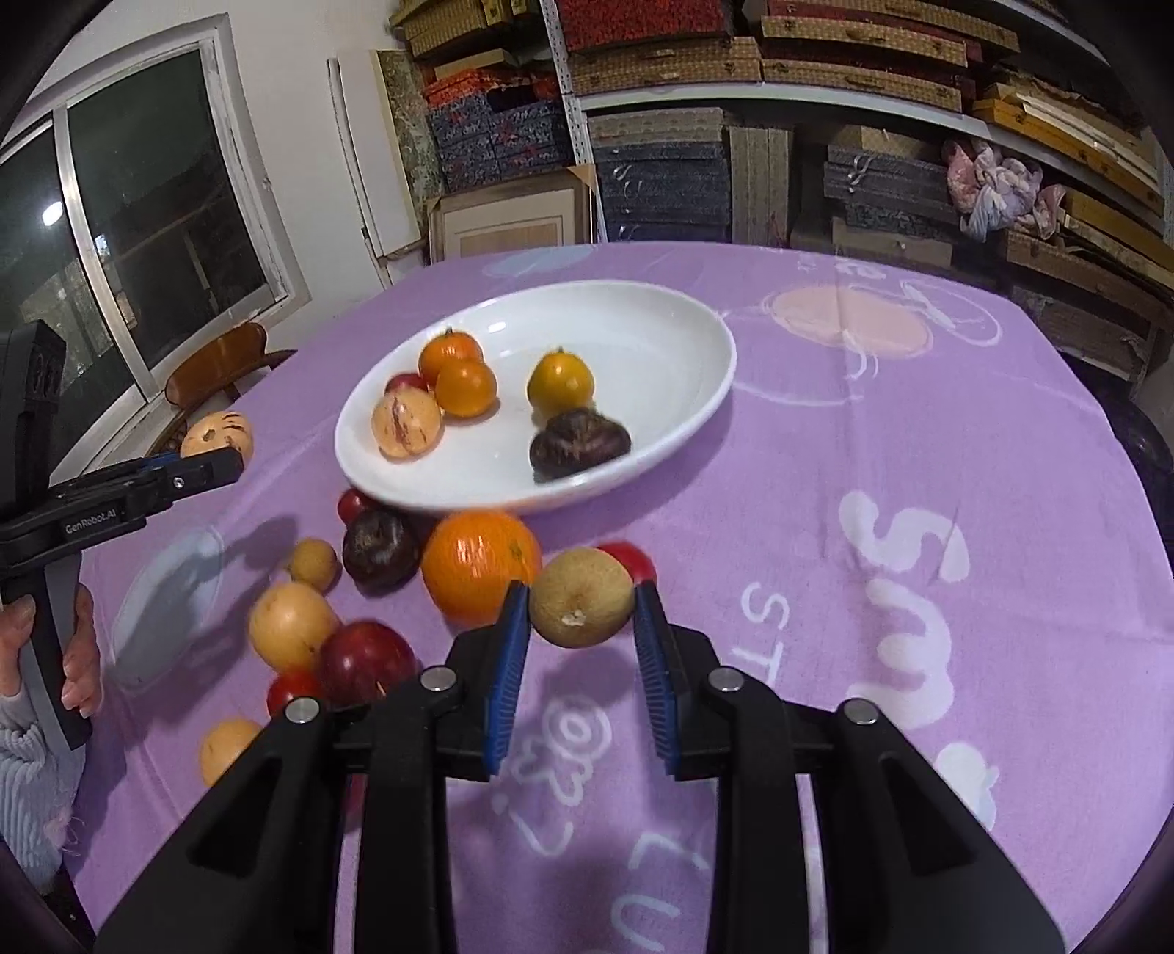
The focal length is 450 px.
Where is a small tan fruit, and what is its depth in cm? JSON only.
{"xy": [405, 419], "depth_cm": 24.8}
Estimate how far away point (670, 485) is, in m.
0.23
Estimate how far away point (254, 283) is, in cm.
108.3
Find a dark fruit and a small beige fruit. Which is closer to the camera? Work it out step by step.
Dark fruit: at (577, 439), depth: about 21.3 cm
Small beige fruit: at (585, 594), depth: about 11.2 cm
Comparison: 11.2 < 21.3
Closer: small beige fruit
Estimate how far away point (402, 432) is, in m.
0.25
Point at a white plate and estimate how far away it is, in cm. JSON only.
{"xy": [658, 352], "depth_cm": 30.2}
